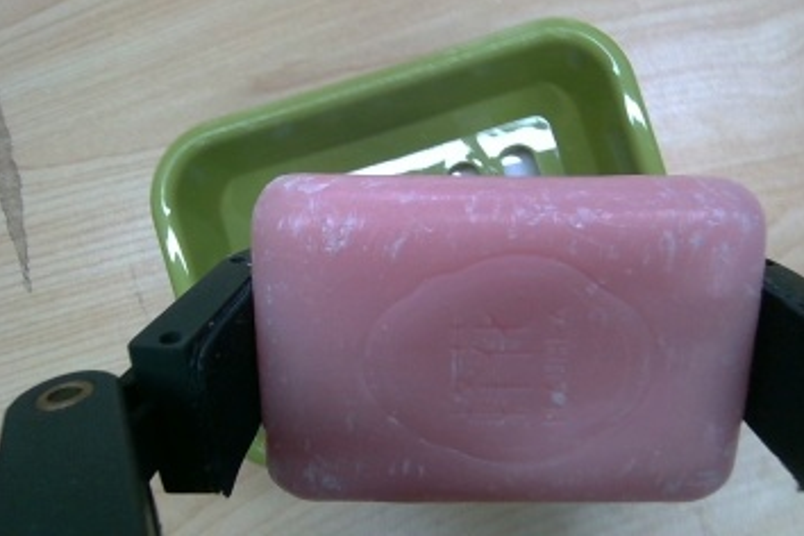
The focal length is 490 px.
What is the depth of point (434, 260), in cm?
6.8
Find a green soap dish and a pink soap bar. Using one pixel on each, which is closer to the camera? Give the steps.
Green soap dish: pixel (518, 105), depth ≈ 14.9 cm
Pink soap bar: pixel (505, 319), depth ≈ 6.9 cm
Depths: 6.9 < 14.9
Answer: pink soap bar
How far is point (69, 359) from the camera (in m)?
0.16
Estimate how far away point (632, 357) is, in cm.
7.1
